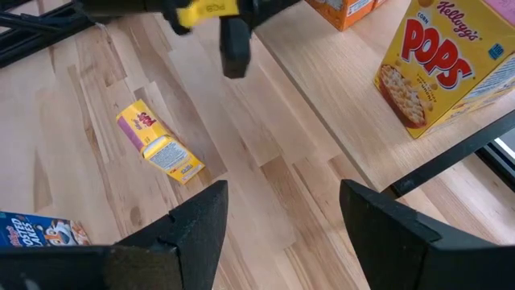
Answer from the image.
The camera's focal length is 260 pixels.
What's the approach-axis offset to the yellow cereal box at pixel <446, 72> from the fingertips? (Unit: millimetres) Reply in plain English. The axial distance from the jaws to the yellow cereal box at pixel <446, 72> is 86 mm.
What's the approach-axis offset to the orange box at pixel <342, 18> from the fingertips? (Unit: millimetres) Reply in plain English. The axial distance from the jaws to the orange box at pixel <342, 18> is 208 mm.
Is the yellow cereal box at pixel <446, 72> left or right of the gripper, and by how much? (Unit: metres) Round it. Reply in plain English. Lining my fingers up with the yellow cereal box at pixel <446, 72> takes a sideways move of 0.11 m right.
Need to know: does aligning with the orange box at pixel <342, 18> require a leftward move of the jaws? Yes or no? no
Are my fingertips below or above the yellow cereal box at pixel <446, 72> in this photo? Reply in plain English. In the photo, the fingertips are below the yellow cereal box at pixel <446, 72>.
